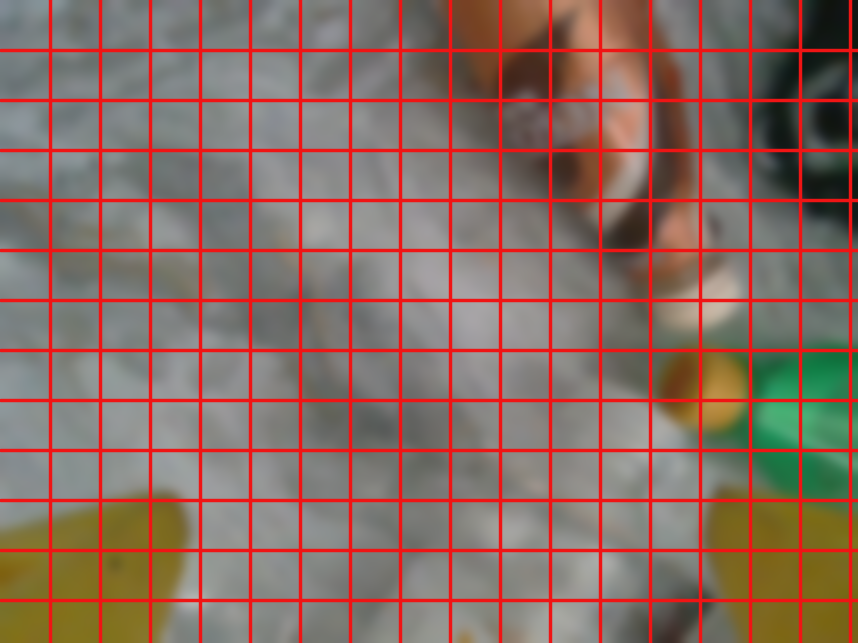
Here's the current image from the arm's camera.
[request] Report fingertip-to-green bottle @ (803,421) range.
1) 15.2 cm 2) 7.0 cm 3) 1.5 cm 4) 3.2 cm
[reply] 1
